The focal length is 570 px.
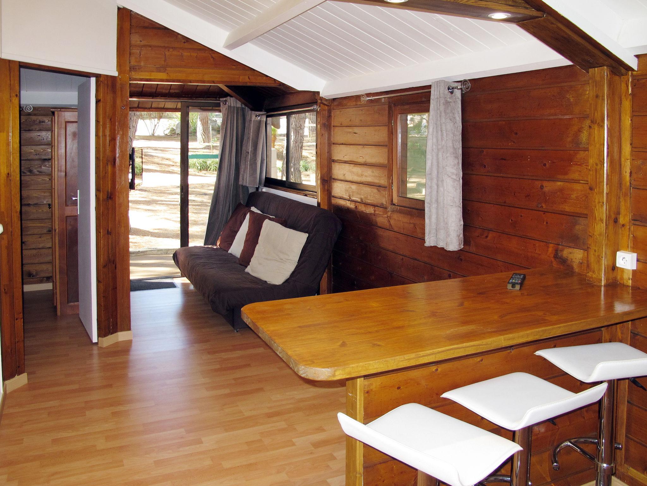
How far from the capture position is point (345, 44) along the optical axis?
3818 mm

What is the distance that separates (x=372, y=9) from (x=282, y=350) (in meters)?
2.13

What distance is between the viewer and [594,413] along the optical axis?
8.59 ft

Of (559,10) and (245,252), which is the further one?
(245,252)

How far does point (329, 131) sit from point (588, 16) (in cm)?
294

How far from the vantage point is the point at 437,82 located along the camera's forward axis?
11.0ft

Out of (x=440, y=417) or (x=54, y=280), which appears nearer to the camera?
(x=440, y=417)

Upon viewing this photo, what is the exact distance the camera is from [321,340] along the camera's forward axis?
189 cm

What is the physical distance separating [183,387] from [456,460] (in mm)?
2410

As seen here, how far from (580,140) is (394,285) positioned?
5.80 feet

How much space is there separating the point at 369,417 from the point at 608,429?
92cm

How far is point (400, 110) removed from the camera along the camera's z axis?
401 cm

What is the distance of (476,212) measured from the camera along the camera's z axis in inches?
132

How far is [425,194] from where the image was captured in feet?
11.4

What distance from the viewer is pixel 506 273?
112 inches

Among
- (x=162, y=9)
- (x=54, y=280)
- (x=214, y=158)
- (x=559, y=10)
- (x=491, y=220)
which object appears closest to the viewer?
(x=559, y=10)

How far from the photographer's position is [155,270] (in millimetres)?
6727

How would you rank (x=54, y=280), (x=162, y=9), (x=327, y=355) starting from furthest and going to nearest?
(x=54, y=280)
(x=162, y=9)
(x=327, y=355)

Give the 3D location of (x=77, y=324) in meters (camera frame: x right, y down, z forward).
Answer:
(-2.04, 0.68, 4.76)

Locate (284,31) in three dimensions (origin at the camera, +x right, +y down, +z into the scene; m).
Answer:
(-0.28, -1.48, 4.01)

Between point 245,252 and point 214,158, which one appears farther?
point 214,158

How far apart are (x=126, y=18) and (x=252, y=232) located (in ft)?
6.99

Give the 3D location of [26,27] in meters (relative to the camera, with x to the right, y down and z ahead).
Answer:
(-1.86, -1.35, 3.58)
